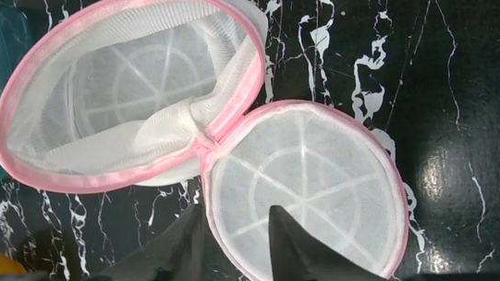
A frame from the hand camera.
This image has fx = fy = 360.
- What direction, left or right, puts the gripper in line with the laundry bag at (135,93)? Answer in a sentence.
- In the photo, the laundry bag at (135,93) is found to the left of the gripper.
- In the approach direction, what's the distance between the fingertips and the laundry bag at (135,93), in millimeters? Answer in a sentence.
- Looking down the gripper's axis, the fingertips are behind the laundry bag at (135,93) by 195 mm.
